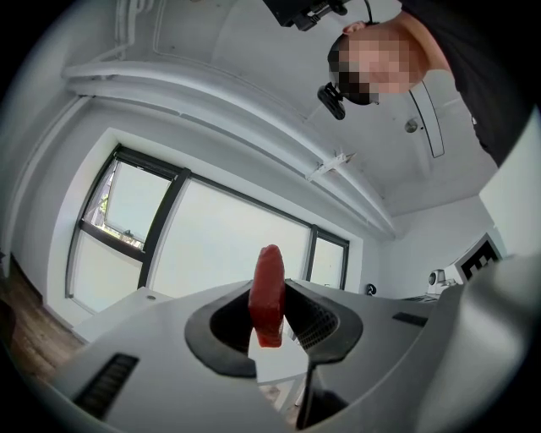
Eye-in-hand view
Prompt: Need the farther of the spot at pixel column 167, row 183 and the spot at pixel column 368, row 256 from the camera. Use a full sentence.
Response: Seen from the camera, of the spot at pixel column 167, row 183 and the spot at pixel column 368, row 256 the further one is the spot at pixel column 368, row 256.

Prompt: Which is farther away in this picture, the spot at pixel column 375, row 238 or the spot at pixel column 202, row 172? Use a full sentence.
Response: Of the two, the spot at pixel column 375, row 238 and the spot at pixel column 202, row 172, the farther is the spot at pixel column 375, row 238.

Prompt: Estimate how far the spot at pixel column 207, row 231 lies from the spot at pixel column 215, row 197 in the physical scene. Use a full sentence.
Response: A straight line from the spot at pixel column 215, row 197 to the spot at pixel column 207, row 231 would be 13.8in long.

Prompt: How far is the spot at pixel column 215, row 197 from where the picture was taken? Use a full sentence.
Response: The range from the camera to the spot at pixel column 215, row 197 is 48.4in.

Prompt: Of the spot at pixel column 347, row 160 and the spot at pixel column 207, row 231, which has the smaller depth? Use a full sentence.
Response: Between the spot at pixel column 347, row 160 and the spot at pixel column 207, row 231, the lens is nearest to the spot at pixel column 347, row 160.

